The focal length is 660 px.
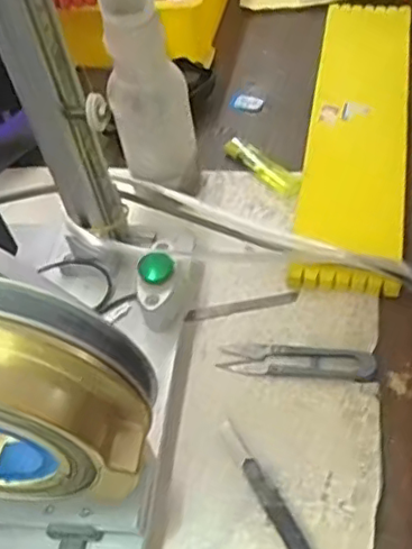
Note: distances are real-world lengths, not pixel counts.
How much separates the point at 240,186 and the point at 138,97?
11.4cm

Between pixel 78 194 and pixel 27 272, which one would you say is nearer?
pixel 27 272

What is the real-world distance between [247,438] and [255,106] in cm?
32.4

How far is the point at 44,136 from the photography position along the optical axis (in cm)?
39.3

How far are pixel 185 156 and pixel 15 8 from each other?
19.8cm

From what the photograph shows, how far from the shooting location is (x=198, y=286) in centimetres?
48.2

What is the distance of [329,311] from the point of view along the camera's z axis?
1.484 ft

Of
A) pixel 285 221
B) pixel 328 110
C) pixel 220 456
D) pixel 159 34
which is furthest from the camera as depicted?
pixel 328 110

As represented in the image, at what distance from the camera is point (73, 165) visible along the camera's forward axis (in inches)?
16.12

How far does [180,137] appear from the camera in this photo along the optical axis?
50.6 cm

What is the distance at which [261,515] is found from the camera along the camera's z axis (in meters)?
0.366

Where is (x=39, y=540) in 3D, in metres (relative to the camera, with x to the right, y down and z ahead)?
(-0.090, 0.146, 0.357)

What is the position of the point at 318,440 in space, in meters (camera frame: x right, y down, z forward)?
(0.069, 0.102, 0.395)

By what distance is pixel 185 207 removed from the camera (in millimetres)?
478

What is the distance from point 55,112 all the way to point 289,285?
0.629 feet

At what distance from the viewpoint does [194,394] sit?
16.70 inches

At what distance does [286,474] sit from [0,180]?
36.3 cm

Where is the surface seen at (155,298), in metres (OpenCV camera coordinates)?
(-0.031, 0.016, 0.421)

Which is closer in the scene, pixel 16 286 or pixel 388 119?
pixel 16 286

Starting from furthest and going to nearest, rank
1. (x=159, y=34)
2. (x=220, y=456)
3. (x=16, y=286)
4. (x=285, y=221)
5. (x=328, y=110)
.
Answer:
1. (x=328, y=110)
2. (x=285, y=221)
3. (x=159, y=34)
4. (x=220, y=456)
5. (x=16, y=286)

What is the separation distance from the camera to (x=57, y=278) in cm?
47.3
